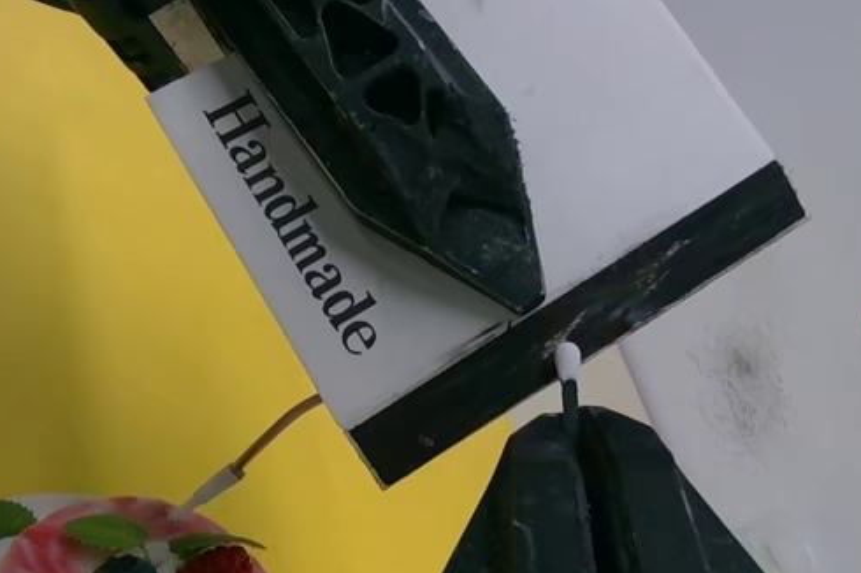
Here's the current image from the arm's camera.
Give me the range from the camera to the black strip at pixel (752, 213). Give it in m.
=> 0.117 m
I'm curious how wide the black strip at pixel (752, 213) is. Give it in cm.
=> 1.1 cm
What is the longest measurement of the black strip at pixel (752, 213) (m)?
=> 0.085 m
